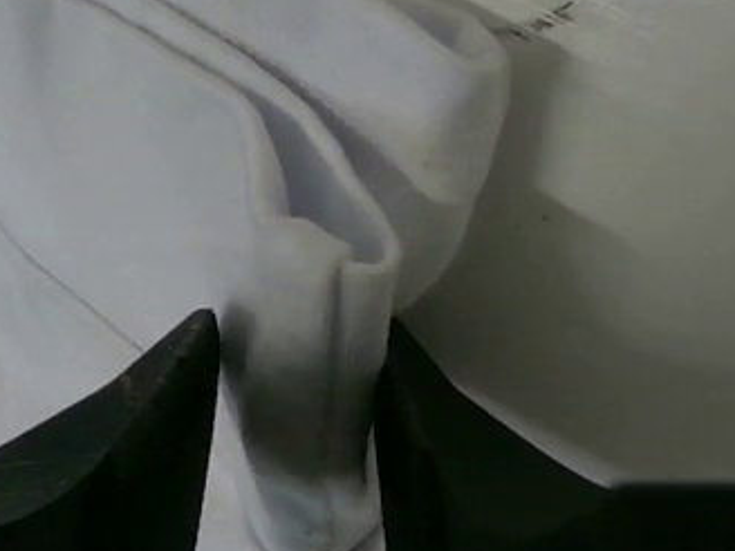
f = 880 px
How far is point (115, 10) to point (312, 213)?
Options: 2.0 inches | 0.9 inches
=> 2.0 inches
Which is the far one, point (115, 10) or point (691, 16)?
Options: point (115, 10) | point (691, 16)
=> point (115, 10)
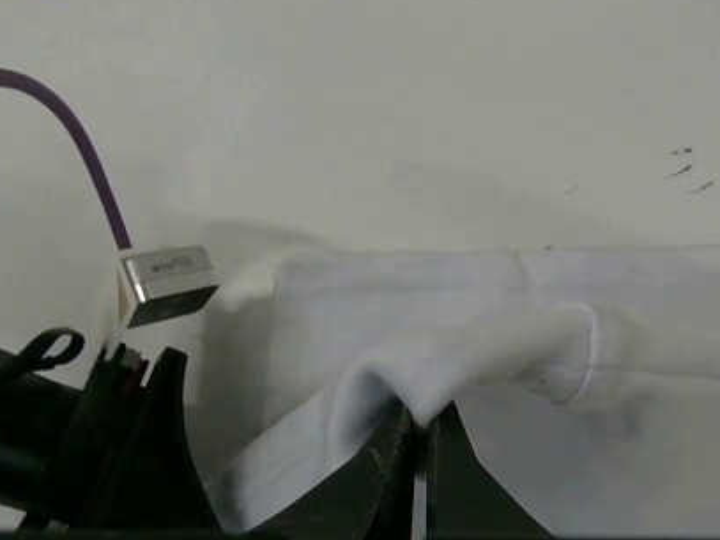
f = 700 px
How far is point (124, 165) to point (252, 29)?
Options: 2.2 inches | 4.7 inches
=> 4.7 inches
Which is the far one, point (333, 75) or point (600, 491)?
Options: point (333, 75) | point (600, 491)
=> point (333, 75)
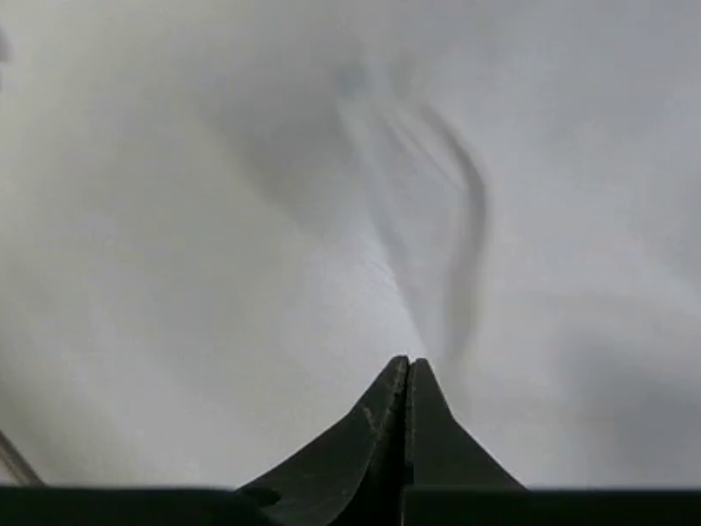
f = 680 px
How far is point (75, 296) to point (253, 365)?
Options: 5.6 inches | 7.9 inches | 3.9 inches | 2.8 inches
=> 5.6 inches
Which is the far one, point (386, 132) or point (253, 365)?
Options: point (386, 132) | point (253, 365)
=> point (253, 365)
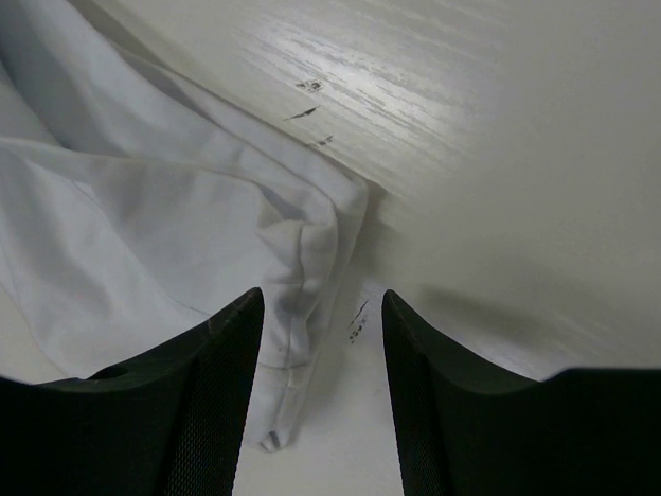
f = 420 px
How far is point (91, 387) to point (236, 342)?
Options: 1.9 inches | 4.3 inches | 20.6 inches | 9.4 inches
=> 1.9 inches
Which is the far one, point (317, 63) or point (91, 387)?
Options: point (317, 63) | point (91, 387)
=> point (317, 63)
